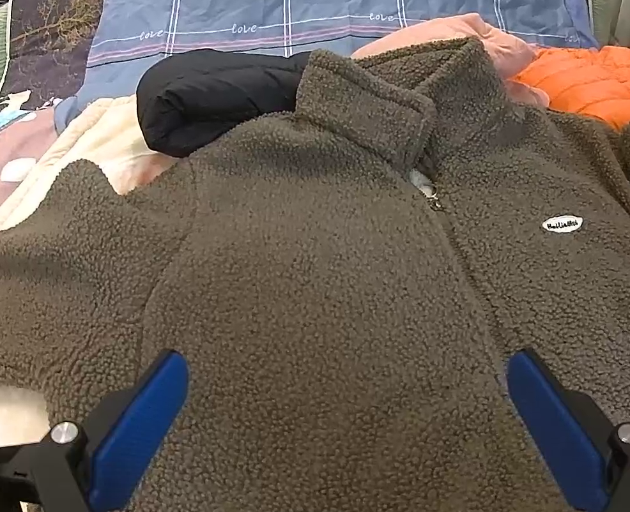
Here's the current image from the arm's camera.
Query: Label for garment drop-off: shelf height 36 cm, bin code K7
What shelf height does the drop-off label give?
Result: 36 cm
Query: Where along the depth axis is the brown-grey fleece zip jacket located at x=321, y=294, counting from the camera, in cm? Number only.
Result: 25.0
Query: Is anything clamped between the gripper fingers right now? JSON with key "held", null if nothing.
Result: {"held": null}
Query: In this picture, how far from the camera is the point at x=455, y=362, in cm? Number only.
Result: 21.0
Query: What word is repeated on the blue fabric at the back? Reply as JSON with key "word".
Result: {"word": "love"}
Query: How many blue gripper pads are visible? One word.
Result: Two
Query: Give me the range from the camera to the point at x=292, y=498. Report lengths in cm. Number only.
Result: 15.5
